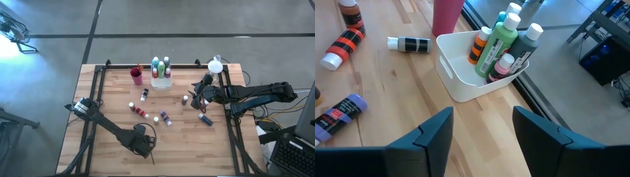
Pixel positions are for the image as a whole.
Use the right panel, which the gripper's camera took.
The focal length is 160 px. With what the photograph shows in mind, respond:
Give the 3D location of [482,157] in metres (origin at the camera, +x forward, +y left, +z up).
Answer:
(0.302, -0.020, -0.133)

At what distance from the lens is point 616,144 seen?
5.321 feet

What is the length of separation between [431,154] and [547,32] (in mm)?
2980

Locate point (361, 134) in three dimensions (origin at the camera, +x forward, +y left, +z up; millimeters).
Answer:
(262, 182, -79)

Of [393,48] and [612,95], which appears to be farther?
[612,95]

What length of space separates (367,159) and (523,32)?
346mm

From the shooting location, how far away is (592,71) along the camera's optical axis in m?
2.195

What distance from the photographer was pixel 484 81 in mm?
408

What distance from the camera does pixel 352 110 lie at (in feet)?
0.828

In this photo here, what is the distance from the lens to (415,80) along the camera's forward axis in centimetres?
35.2

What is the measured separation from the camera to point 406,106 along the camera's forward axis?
314mm

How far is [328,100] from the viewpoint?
0.276 metres

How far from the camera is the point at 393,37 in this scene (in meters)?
0.404

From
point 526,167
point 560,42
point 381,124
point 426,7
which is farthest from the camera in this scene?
point 560,42

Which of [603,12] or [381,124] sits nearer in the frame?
[381,124]

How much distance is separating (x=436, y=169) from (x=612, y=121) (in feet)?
7.903

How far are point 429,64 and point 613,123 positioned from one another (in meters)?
2.246

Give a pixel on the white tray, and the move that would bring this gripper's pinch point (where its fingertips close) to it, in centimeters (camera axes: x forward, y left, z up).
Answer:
(462,84), offset (18.3, 2.7, 2.4)
